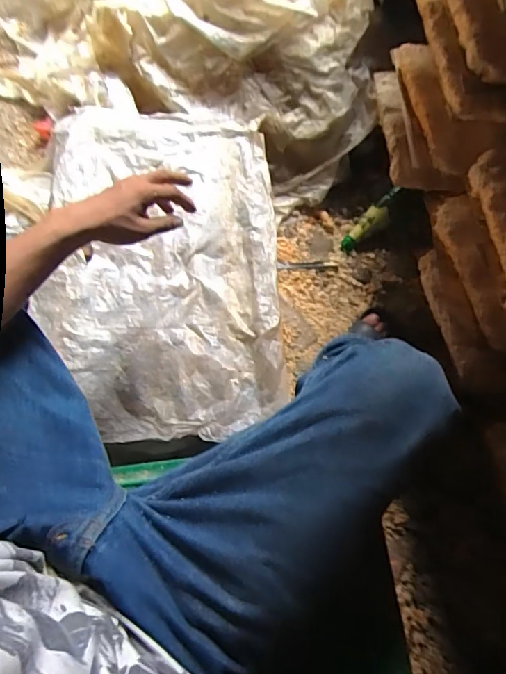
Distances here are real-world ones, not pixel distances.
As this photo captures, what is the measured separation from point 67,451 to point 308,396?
253mm

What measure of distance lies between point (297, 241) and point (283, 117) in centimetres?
26.1

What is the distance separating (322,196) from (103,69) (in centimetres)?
53.6

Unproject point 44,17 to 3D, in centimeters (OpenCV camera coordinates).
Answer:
(-55.2, -84.7, 129.3)

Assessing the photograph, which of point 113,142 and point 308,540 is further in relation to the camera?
point 113,142

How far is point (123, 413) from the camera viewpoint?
69.5cm

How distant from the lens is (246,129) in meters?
0.89

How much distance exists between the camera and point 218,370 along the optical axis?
0.72m

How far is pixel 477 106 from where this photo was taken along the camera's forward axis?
0.58 m

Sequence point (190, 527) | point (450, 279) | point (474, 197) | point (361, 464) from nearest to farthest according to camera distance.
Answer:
1. point (361, 464)
2. point (190, 527)
3. point (474, 197)
4. point (450, 279)

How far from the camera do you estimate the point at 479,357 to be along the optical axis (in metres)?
0.68

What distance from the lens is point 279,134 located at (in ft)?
3.44

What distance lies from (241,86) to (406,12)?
0.37 meters

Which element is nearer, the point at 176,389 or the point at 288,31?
the point at 176,389

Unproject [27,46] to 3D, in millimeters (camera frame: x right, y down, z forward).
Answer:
(-581, -748, 1257)

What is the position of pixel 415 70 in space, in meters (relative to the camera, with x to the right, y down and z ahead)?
(0.250, -0.411, 0.751)

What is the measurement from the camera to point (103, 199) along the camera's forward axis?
546 mm

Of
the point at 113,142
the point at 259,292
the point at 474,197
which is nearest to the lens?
the point at 474,197

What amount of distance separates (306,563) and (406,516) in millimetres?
547

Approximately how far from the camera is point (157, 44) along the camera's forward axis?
980mm

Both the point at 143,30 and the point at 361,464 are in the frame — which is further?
the point at 143,30

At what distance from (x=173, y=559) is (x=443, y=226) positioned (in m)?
0.55

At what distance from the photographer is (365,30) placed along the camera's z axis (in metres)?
1.04
